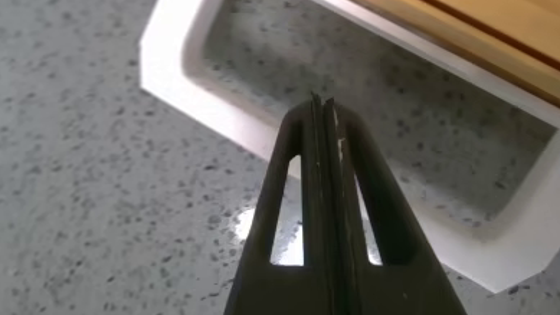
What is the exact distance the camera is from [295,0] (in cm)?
18.3

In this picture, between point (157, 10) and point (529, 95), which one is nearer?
point (529, 95)

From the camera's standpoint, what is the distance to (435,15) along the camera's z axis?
10.2 cm

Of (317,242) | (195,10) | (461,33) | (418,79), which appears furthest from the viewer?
(418,79)

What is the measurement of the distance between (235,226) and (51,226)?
9.4 centimetres

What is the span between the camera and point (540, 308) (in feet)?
0.586

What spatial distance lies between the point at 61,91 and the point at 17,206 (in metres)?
0.063

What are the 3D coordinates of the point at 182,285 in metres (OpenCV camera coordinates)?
(-0.044, 0.058, 0.214)

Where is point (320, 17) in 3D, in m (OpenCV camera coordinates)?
(0.016, -0.055, 0.182)

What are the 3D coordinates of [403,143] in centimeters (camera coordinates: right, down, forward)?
(4.8, -0.6, 18.1)

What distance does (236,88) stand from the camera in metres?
0.194

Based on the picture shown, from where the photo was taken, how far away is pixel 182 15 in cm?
15.1

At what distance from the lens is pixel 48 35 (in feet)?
0.695

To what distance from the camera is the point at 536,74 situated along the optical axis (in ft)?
0.336

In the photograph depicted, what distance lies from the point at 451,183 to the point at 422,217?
1.60 inches

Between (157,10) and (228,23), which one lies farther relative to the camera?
(228,23)

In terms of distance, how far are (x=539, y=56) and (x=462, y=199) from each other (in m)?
0.089

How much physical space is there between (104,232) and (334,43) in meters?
0.136

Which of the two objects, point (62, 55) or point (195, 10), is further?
point (62, 55)

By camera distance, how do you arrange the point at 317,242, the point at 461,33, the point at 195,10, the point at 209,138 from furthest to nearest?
the point at 209,138 > the point at 195,10 > the point at 461,33 > the point at 317,242

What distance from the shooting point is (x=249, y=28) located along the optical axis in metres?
0.189

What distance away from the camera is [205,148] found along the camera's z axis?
202 mm

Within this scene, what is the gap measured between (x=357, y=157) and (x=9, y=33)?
0.193m
